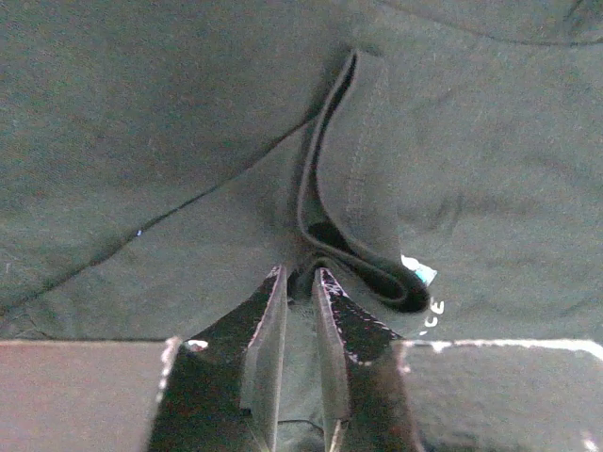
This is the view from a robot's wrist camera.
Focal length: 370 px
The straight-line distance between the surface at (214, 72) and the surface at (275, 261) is 85 millimeters.
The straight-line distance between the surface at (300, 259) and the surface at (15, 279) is 126 millimeters.
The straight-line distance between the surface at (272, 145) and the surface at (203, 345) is 101 millimeters.
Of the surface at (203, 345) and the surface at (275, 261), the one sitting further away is the surface at (275, 261).
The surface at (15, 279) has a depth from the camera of 155 millimeters.
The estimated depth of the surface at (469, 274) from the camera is 191 millimeters.
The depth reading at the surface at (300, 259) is 169 millimeters.
